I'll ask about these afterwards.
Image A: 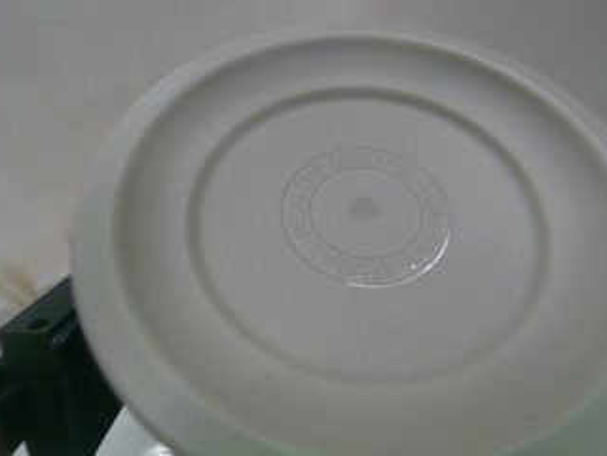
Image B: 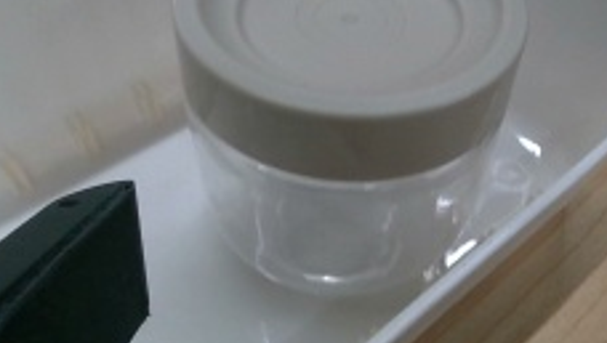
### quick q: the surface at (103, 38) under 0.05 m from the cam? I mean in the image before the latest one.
Nope

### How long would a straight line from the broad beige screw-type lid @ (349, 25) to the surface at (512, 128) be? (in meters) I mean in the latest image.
0.112 m

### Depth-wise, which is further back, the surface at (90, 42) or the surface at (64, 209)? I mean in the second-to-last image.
The surface at (64, 209)

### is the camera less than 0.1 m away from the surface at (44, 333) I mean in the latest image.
Yep

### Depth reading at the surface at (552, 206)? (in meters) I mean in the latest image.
0.143 m

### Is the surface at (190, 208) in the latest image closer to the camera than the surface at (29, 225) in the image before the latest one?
Nope

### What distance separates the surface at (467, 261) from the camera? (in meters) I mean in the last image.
0.126 m

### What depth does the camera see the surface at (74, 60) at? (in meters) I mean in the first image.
0.108 m

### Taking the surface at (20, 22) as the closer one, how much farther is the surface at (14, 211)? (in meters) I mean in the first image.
0.025 m

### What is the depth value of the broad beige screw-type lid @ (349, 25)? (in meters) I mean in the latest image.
0.131 m

